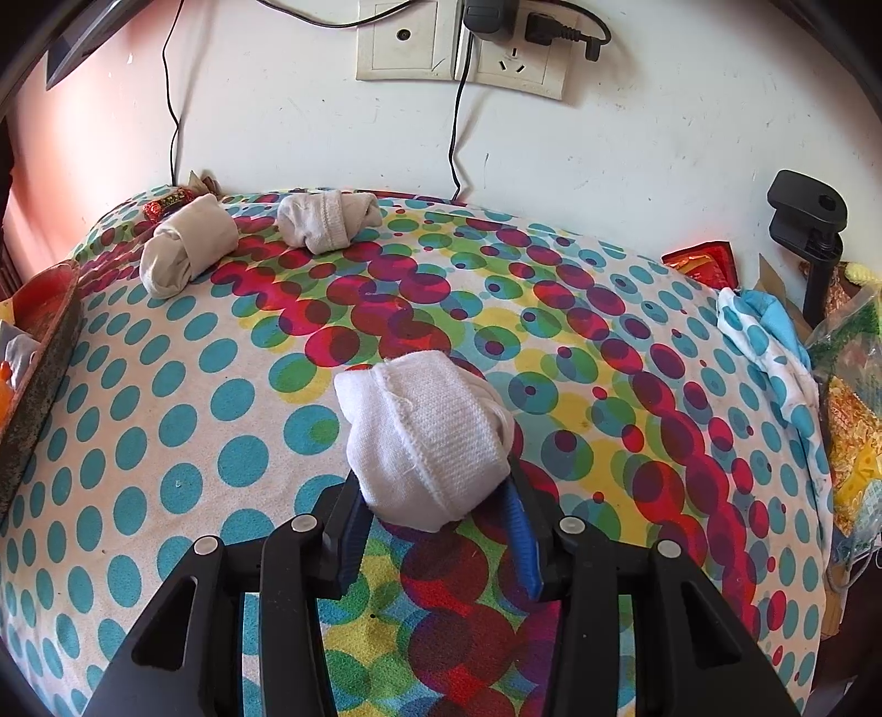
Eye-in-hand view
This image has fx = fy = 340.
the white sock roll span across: 4.7 cm
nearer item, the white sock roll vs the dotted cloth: the white sock roll
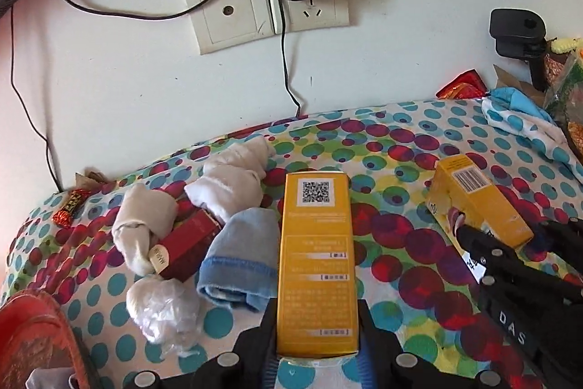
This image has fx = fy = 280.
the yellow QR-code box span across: 3.0 cm
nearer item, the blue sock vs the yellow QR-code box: the yellow QR-code box
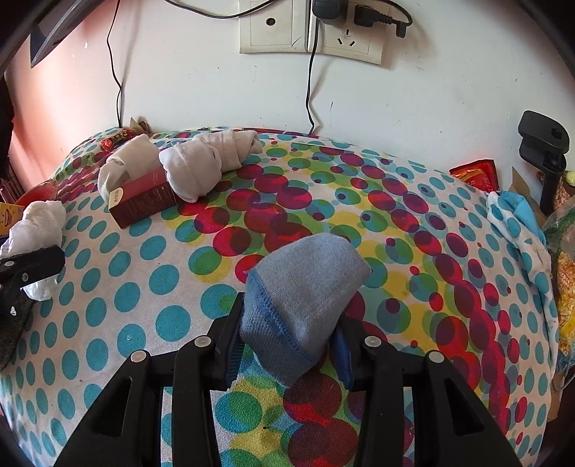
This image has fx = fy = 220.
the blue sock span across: 4.3 cm
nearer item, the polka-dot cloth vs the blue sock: the blue sock
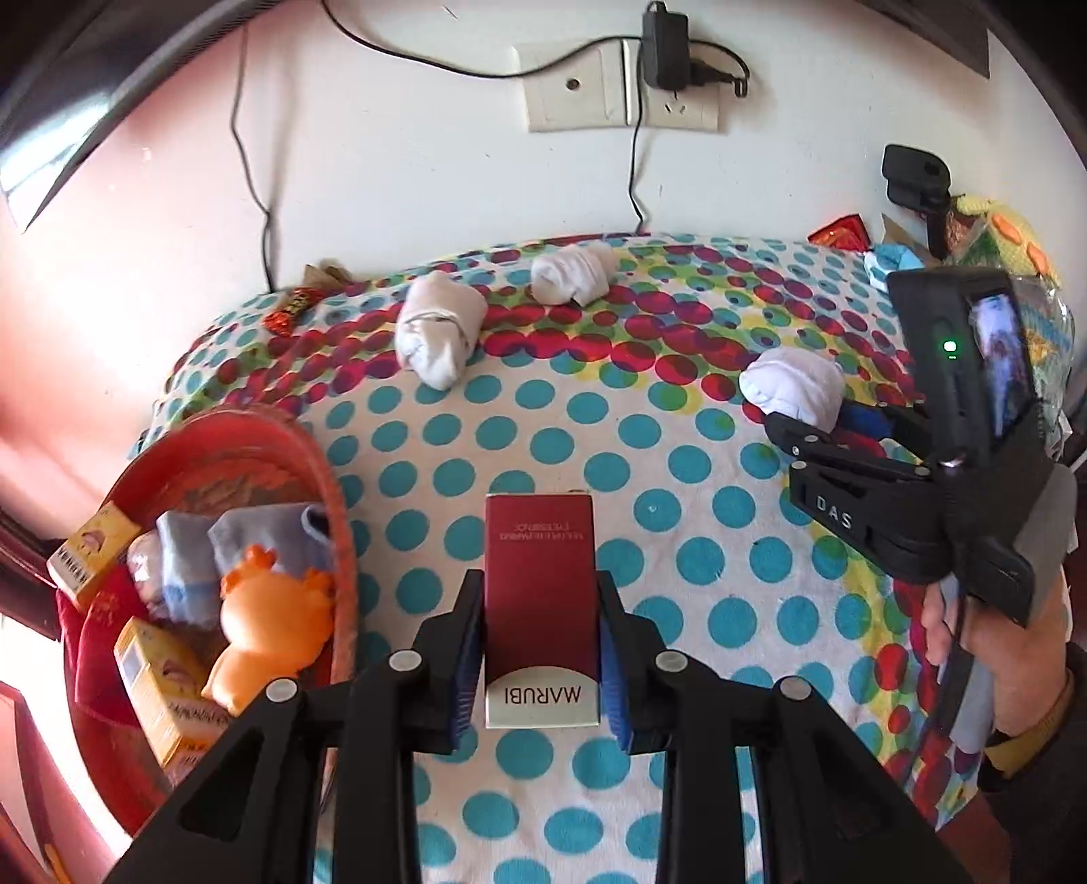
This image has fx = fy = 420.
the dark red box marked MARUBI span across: 2.8 cm
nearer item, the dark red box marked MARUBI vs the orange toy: the dark red box marked MARUBI
